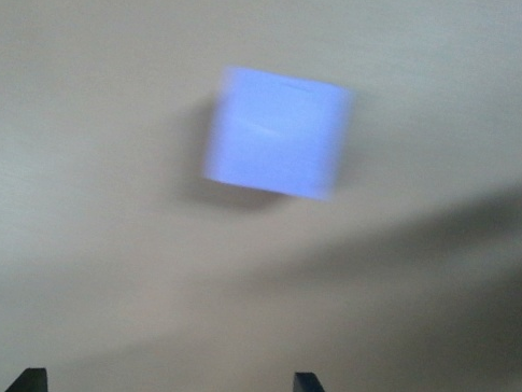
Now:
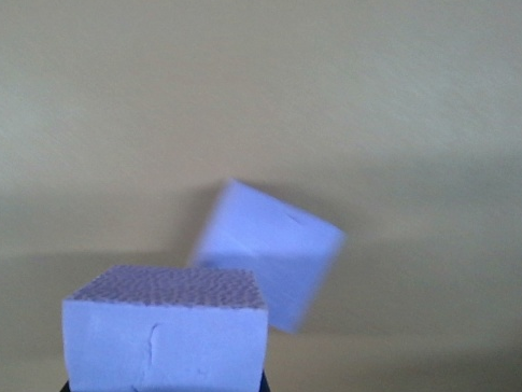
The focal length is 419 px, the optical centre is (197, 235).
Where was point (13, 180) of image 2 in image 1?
[25, 143]
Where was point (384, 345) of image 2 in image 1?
[415, 213]
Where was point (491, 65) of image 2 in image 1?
out of view
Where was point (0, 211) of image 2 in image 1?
[20, 177]
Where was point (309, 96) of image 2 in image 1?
out of view
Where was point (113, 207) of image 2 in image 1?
[124, 144]
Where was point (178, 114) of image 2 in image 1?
[163, 40]
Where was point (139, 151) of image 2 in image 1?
[136, 84]
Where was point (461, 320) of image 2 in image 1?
[482, 170]
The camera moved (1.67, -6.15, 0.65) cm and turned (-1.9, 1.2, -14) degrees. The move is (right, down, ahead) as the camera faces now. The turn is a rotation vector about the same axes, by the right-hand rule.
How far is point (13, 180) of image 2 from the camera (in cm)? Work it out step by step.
Match in image 1: (25, 143)
Lens distortion: small
Without the rotation = (25, 143) rotated by (1.9, -1.2, 14) degrees = (43, 87)
Shift in y = 87 - 180 = -93 px
Pixels from centre = 87 - 235 = -148 px
Depth = (focal length * move down - pixels from centre * move ahead) / shift = (419 * (-6.15) - (-148) * 0.65) / (-93) = (-2576.85 - (-96.2)) / (-93) = -2480.65 / (-93) = 26.7 cm
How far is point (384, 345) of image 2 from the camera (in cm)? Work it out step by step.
Match in image 1: (415, 213)
Lens distortion: small
Without the rotation = (415, 213) rotated by (1.9, -1.2, 14) degrees = (405, 251)
Shift in y = 251 - 345 = -94 px
Pixels from centre = 251 - 235 = 16 px
Depth = (focal length * move down - pixels from centre * move ahead) / shift = (419 * (-6.15) - 16 * 0.65) / (-94) = (-2576.85 - 10.4) / (-94) = -2587.25 / (-94) = 27.5 cm
